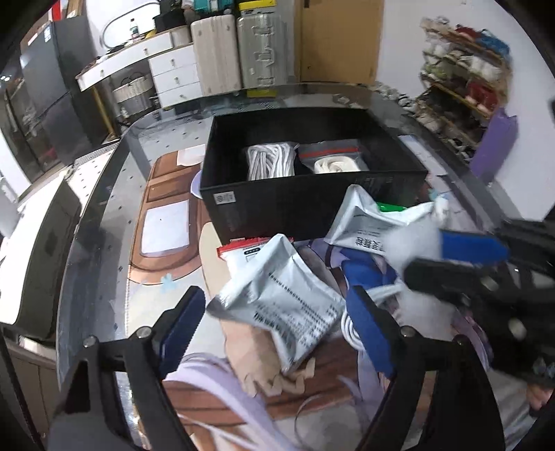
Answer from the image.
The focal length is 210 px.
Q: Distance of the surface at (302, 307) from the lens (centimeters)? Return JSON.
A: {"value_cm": 13.5}
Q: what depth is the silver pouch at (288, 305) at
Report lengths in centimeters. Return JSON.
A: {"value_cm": 13.2}
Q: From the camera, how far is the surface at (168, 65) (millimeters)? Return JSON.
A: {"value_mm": 1022}
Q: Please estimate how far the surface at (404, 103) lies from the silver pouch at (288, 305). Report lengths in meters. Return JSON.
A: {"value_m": 1.963}
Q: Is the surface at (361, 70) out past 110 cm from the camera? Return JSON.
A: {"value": true}
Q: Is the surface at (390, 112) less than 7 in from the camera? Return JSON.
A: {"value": false}
